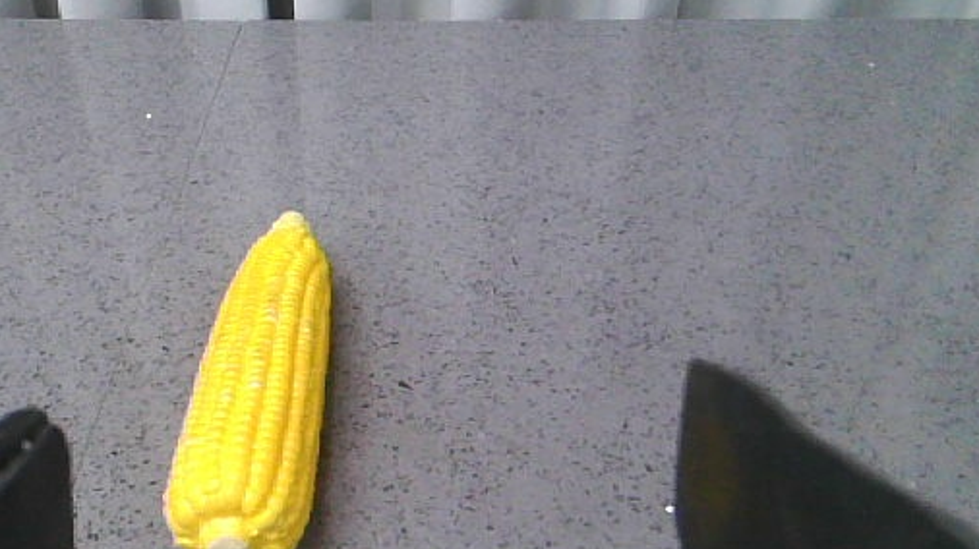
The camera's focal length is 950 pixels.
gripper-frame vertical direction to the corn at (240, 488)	down
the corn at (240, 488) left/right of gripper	left
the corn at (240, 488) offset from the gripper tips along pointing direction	6.0 in
